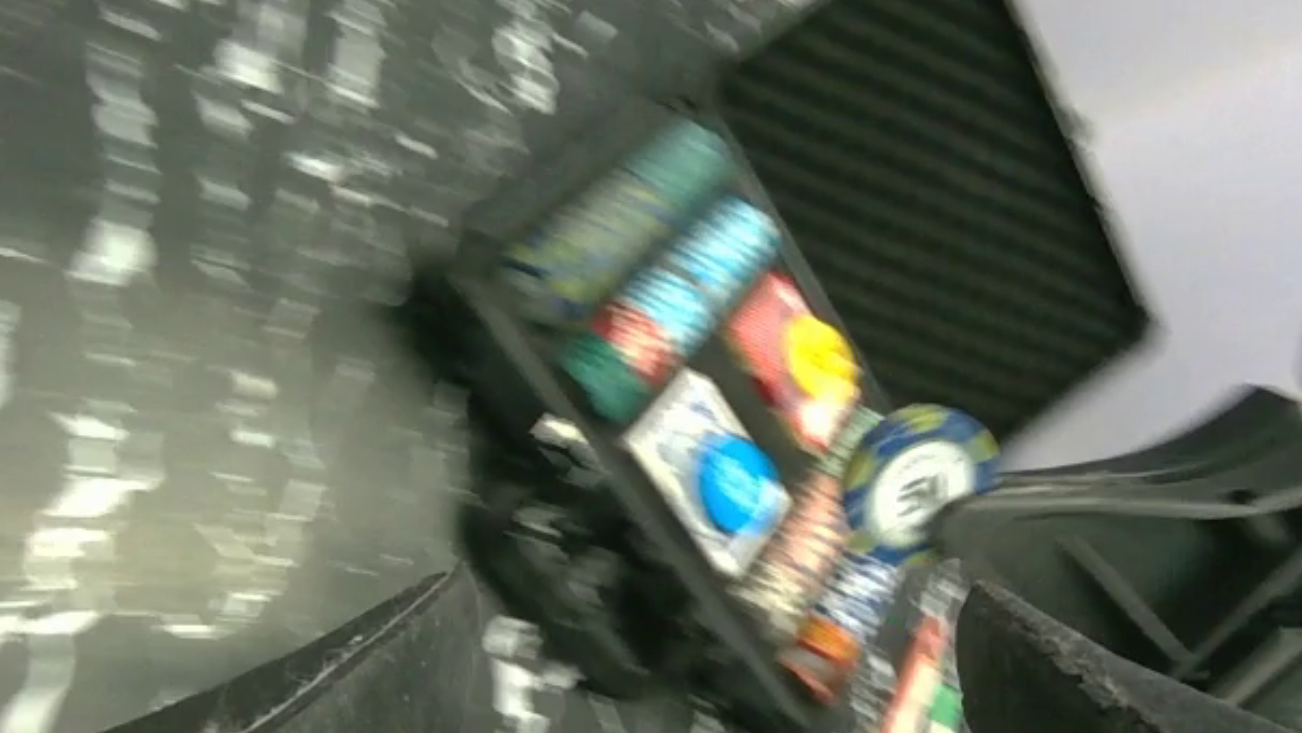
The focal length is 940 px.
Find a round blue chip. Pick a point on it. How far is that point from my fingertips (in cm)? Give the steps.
Where the fingertips would meet: at (709, 599), depth ≈ 14.9 cm
Round blue chip: at (738, 479), depth ≈ 49.8 cm
Forward = object depth - fingertip depth = 49.8 - 14.9 = 34.9 cm
Right of the fingertips ≈ 1.0 cm
Down from the fingertips ≈ -2.2 cm
Total distance = √(forward² + right² + down²) = √(34.9² + 1.0² + (-2.2)²) = 35.0 cm
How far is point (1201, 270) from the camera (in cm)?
82.4
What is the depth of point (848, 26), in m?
0.565
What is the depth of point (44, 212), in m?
0.341
